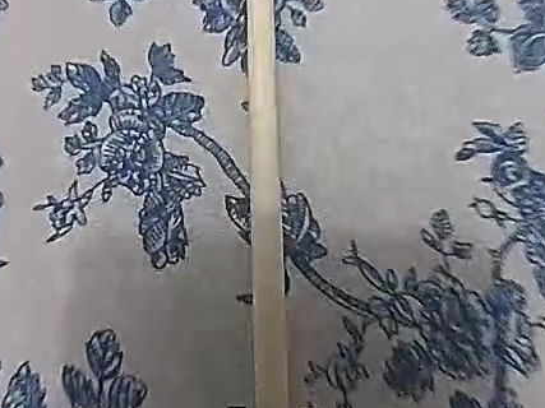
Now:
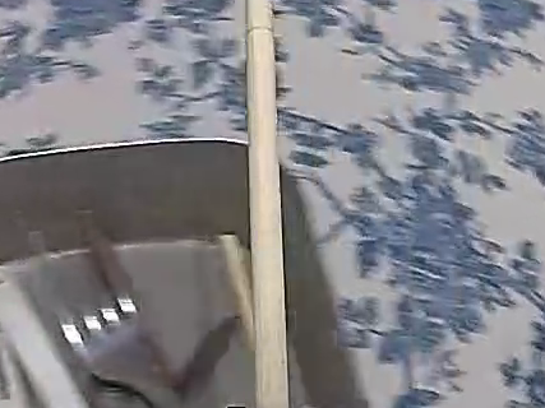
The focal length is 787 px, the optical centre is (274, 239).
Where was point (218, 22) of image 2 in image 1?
out of view
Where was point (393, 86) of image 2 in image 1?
out of view
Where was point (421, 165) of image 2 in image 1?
out of view
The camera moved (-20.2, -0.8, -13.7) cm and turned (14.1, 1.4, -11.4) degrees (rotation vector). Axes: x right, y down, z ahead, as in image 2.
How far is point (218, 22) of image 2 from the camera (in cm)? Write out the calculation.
In image 1: out of view, so can't triangulate
Depth ≈ 37.8 cm
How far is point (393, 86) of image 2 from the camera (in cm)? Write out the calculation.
In image 1: out of view, so can't triangulate
Depth ≈ 36.8 cm
